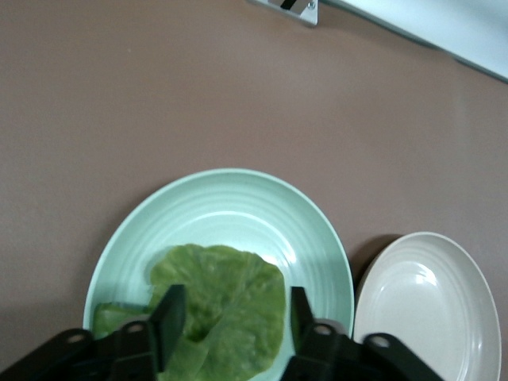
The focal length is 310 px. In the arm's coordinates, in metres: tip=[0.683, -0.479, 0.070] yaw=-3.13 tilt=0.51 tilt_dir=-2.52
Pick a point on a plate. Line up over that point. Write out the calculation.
Plate: at (425, 295)
Where the gripper would land: (217, 301)
Offset right in the image ≈ 0.244 m
Offset up in the image ≈ -0.018 m
Image right, in the arm's axes = (cos(yaw), sin(yaw)) = (cos(-3.13), sin(-3.13)) = (-1.000, -0.012)
Image up, in the arm's axes = (-sin(yaw), cos(yaw)) = (0.012, -1.000)
Move = offset right × image right + offset up × image up = 0.244 × (-1.000, -0.012) + (-0.018) × (0.012, -1.000) = (-0.244, 0.015) m
Goal = tip + move = (0.683, -0.479) + (-0.244, 0.015) = (0.439, -0.464) m
Length of the move = √((-0.244)² + 0.015²) = 0.244 m
Already lined up (within 0.02 m)? 0.244 ≥ 0.02, so no
